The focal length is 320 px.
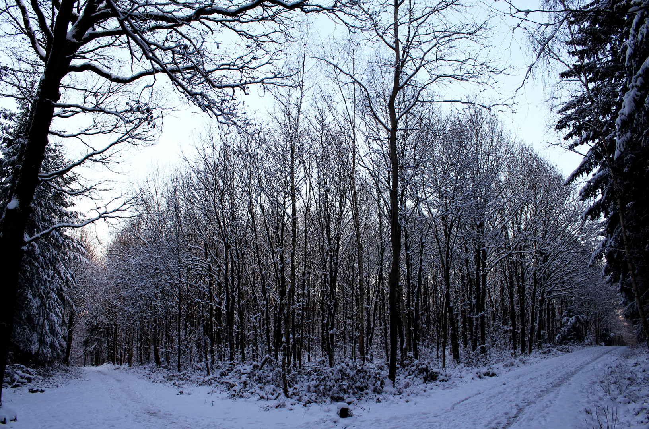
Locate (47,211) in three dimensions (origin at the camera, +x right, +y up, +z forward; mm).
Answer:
(-16140, 174, 18375)

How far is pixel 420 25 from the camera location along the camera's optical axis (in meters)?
10.2

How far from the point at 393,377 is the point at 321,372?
2.73 meters

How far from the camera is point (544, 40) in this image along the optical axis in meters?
5.11

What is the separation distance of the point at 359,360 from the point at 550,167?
21.9 metres

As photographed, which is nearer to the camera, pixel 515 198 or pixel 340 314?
pixel 515 198

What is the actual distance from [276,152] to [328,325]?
26.1 feet

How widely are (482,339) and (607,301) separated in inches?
1208

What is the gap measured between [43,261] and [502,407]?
72.9ft

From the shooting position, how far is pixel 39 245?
17.5m

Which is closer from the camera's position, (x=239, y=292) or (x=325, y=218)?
(x=325, y=218)

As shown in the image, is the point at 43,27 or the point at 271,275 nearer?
the point at 43,27

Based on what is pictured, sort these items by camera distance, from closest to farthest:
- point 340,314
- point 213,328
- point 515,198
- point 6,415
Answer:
point 6,415 < point 515,198 < point 213,328 < point 340,314

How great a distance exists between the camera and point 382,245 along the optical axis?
15961 millimetres

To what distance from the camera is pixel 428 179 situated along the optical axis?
15.1m

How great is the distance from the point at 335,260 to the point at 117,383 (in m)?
14.7

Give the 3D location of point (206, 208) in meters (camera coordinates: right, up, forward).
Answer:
(-6.36, 0.33, 17.05)

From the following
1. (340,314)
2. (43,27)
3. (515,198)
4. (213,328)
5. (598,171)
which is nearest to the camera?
(43,27)

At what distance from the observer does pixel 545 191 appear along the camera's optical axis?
2052cm

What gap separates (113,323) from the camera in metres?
33.8

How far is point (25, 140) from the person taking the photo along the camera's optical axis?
279 inches

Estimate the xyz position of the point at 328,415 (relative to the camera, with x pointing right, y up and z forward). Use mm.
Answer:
(106, -5097, 8008)

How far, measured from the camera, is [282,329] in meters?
25.5
